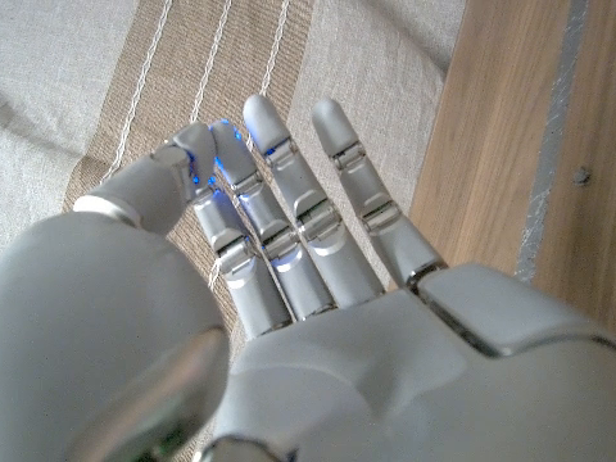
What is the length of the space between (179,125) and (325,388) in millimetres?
528

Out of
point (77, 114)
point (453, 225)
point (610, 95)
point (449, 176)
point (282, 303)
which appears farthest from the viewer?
point (77, 114)

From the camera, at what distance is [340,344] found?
0.076 m

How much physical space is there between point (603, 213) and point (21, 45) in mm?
815

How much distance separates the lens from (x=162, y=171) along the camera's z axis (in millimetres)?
89

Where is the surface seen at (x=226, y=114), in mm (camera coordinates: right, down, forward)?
(-147, -190, 502)

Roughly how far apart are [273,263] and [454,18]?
2.212 feet

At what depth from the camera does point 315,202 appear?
0.116 metres

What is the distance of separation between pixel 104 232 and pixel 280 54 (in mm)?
553

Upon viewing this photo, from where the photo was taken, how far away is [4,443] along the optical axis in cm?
3.3

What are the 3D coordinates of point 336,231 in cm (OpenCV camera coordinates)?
(1.1, 0.0, 11.5)

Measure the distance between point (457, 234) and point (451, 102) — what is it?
0.246m

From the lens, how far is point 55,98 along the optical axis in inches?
18.64

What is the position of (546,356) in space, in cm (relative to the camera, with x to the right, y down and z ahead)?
(3.7, 1.8, 4.8)

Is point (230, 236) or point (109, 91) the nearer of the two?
point (230, 236)

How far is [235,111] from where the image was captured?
0.505 m

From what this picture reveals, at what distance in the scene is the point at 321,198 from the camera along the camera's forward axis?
0.381 ft

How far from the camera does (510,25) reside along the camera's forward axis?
1.260 feet

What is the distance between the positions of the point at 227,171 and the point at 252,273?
4.2 centimetres

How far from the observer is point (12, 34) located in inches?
19.04

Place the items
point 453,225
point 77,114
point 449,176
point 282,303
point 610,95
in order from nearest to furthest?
point 282,303 < point 610,95 < point 453,225 < point 449,176 < point 77,114

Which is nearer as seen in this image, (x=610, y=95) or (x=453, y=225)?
(x=610, y=95)
